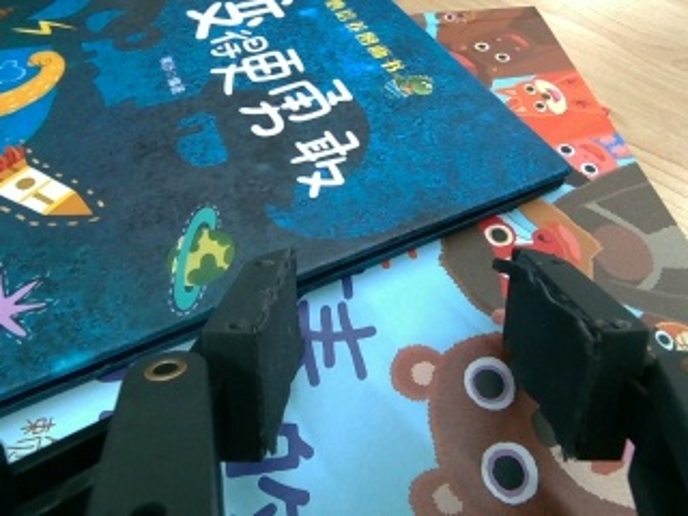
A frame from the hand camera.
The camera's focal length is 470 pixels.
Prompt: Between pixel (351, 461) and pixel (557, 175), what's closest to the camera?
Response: pixel (351, 461)

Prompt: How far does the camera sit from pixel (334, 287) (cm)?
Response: 11.8

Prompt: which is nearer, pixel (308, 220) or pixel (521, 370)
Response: pixel (521, 370)

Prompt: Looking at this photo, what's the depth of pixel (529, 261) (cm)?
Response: 8.3

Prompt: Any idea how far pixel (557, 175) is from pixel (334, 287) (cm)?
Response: 6.9

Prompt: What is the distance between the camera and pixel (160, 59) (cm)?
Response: 16.4

